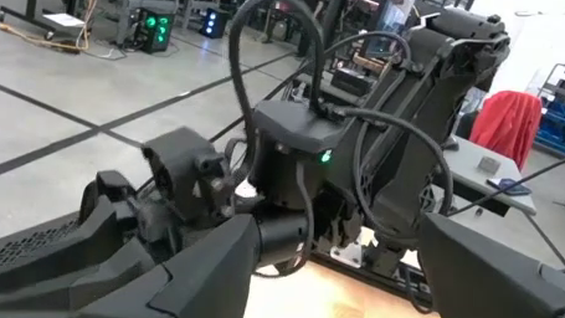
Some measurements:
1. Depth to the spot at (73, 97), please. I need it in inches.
I'd say 111.7in.
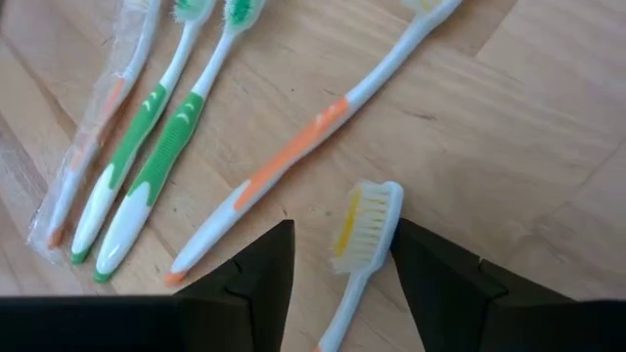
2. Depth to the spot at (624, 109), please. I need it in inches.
I'd say 3.4in.
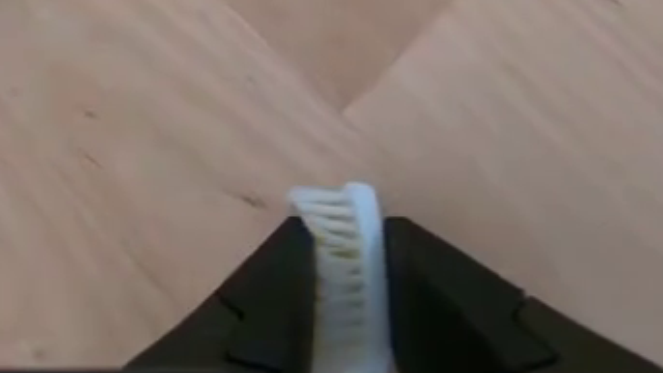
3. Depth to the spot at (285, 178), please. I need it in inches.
I'd say 4.4in.
